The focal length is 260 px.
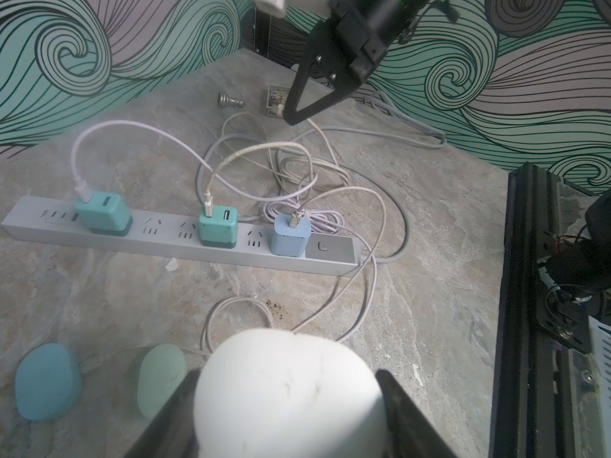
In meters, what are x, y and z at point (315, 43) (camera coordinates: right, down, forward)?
(0.008, -0.166, 0.251)

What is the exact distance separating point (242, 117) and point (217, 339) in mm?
402

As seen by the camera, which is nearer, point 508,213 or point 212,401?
point 212,401

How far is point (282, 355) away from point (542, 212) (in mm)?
620

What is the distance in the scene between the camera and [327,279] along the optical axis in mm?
347

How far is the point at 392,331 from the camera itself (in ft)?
1.069

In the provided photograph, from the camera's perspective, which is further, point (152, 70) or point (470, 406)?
point (152, 70)

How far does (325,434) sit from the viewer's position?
72 millimetres

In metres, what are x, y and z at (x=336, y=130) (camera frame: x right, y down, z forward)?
(0.062, -0.192, 0.547)

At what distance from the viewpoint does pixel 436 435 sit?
6.7 centimetres

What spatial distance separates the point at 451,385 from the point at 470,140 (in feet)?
1.761

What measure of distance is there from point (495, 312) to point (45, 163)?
0.682m

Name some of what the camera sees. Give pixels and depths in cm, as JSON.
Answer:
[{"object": "pale green case", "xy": [162, 378], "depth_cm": 22.5}, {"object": "blue case", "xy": [46, 381], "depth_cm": 20.5}, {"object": "white headset case", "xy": [282, 381], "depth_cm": 7.7}]

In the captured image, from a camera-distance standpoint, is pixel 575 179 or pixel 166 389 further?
pixel 575 179

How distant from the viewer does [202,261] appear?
0.323 metres

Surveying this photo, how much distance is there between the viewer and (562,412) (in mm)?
313

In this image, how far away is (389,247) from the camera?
0.400 m

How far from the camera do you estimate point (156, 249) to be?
0.303 m
